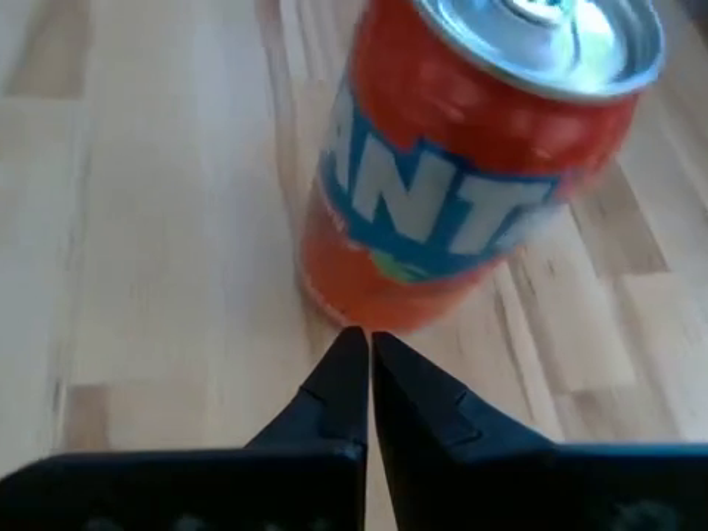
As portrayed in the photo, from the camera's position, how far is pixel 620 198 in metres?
0.255

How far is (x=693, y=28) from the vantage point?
0.350 meters

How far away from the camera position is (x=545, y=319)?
210mm

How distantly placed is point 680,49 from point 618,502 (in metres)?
0.396

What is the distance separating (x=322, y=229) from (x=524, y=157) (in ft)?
0.239

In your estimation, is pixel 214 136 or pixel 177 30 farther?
pixel 177 30

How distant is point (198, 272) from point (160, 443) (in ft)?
0.207

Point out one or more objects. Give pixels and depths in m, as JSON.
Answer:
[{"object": "can", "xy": [472, 177], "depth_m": 0.101}]

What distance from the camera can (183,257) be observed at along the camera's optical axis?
0.604ft

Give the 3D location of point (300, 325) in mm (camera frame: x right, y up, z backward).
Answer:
(-21, -23, -183)

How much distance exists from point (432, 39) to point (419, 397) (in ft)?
0.211

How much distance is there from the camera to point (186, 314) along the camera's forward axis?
17.4 centimetres

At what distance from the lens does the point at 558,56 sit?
9.0 centimetres

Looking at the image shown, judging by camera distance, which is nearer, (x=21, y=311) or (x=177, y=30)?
(x=21, y=311)

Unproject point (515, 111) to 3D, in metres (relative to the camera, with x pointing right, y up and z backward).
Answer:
(0.030, 0.029, -0.090)

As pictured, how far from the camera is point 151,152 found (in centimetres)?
20.1

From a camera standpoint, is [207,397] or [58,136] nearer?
[207,397]

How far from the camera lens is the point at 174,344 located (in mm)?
169
